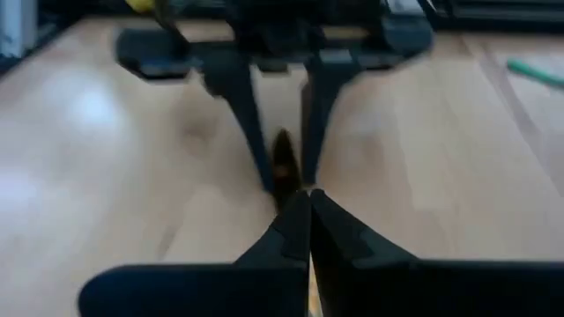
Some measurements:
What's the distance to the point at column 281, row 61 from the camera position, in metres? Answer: 0.179 m
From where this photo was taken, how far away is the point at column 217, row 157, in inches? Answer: 8.0 in
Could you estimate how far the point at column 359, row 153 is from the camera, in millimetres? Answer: 201 mm
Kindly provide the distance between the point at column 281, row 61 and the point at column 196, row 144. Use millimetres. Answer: 86 mm
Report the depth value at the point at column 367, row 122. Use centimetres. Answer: 22.2 cm
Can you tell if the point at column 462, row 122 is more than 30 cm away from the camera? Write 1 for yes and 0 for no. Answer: 0
